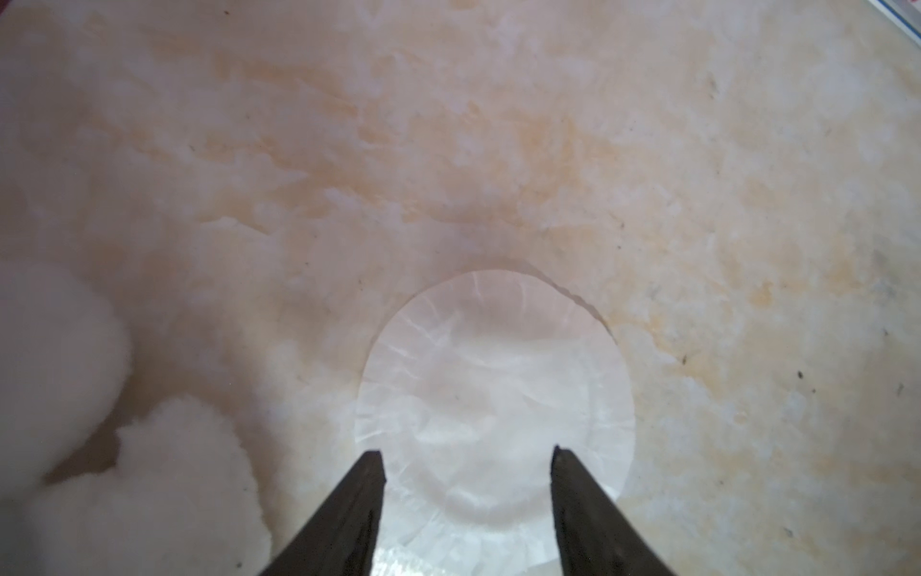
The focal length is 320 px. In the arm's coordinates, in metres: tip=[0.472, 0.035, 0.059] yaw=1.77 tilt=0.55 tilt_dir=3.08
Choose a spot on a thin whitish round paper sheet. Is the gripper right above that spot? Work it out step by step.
Thin whitish round paper sheet: pixel (494, 378)
Spot straight below the gripper: (449, 415)
Error right in the image: about 0.020 m
Error up in the image: about 0.014 m
Image right, in the arm's axes = (cos(yaw), sin(yaw)) = (cos(1.77), sin(1.77)) = (-0.198, 0.980)
Image up, in the arm's axes = (-sin(yaw), cos(yaw)) = (-0.980, -0.198)
Move = error right * image right + error up * image up = 0.020 * (-0.198, 0.980) + 0.014 * (-0.980, -0.198) = (-0.018, 0.017) m
Goal = tip + move = (0.472, 0.035) + (-0.018, 0.017) = (0.454, 0.052) m
Distance to move = sqrt((-0.018)^2 + 0.017^2) = 0.025 m
Lined up (within 0.02 m)? 0.025 >= 0.02, so no
